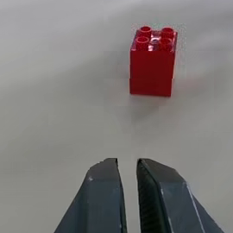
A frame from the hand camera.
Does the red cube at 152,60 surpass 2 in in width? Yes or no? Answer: no
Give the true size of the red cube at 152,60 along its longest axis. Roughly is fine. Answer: I make the red cube at 152,60 about 2 in.
